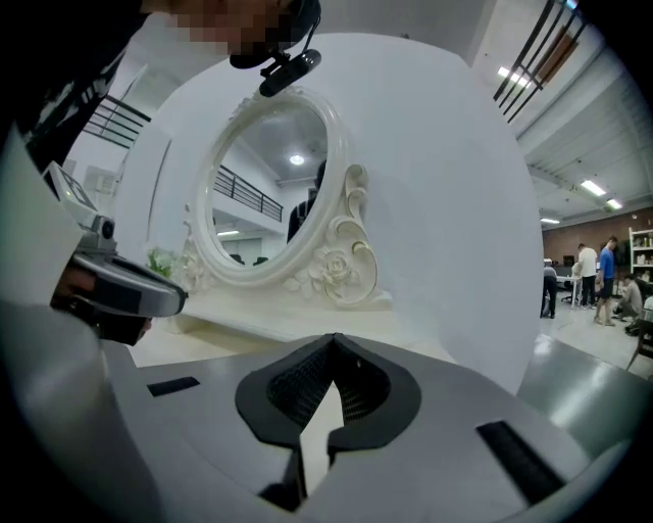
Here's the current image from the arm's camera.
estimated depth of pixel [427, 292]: 11.5 inches.
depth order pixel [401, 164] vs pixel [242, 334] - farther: Pixel [242, 334].
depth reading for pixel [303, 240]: 12.7 inches.
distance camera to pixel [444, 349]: 10.6 inches.
